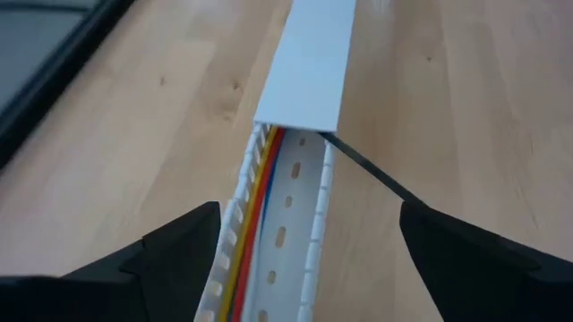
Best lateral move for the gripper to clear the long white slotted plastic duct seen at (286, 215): right.
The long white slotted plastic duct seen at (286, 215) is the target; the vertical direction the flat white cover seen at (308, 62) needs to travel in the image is down.
